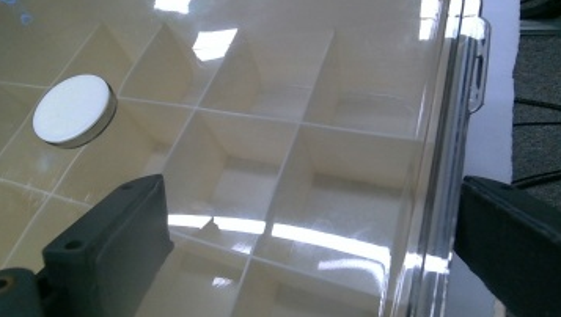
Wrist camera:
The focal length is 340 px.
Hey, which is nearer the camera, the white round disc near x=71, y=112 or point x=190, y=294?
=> the white round disc near x=71, y=112
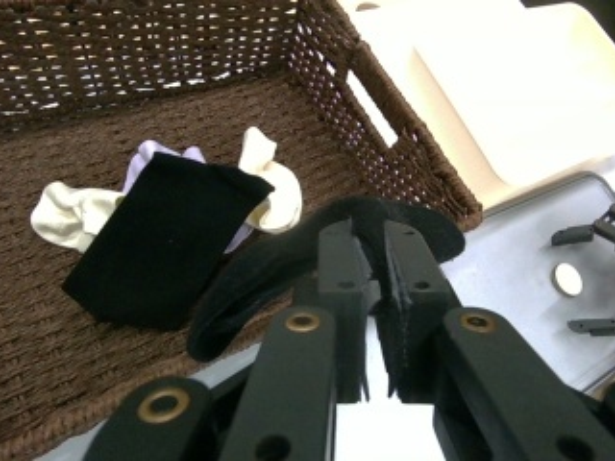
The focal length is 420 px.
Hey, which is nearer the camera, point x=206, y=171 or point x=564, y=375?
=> point x=206, y=171
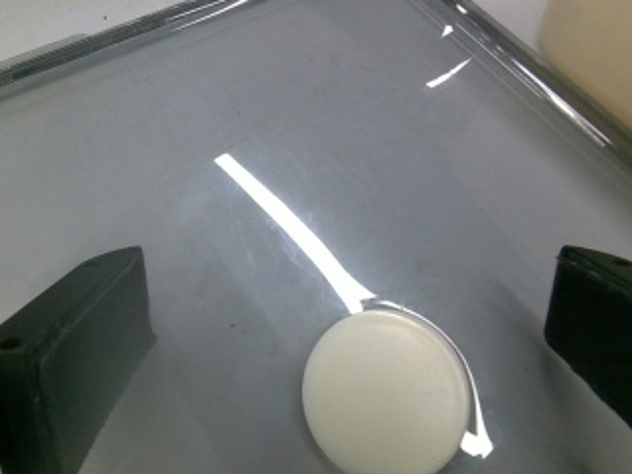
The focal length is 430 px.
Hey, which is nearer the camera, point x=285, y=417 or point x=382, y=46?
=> point x=285, y=417
